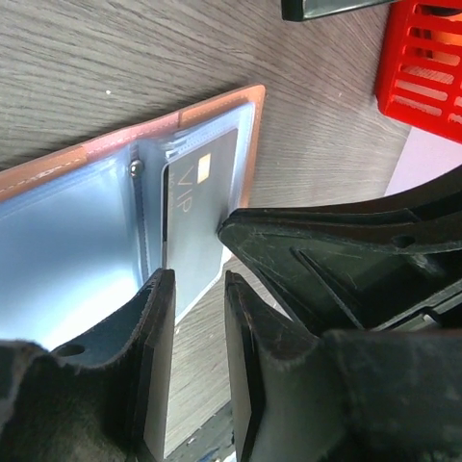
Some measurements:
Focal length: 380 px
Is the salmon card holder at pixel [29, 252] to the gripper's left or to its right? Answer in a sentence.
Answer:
Compared with the jaws, the salmon card holder at pixel [29, 252] is off to the left.
